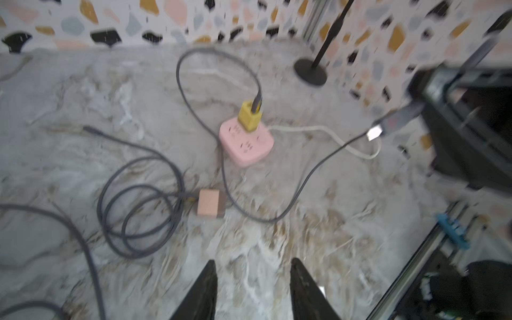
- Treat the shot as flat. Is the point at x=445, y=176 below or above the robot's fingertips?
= Above
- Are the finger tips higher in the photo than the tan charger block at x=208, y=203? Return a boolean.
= False
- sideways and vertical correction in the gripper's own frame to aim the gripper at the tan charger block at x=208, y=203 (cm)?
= left 7.1; down 9.4
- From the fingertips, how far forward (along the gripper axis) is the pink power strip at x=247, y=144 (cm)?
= 27.7
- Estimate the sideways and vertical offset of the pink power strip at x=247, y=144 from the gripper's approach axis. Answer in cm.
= left 1.2; down 3.8
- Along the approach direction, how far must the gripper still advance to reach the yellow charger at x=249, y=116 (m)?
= 0.282
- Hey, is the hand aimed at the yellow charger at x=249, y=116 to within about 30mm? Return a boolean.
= True
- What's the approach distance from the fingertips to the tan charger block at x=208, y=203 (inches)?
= 6.8
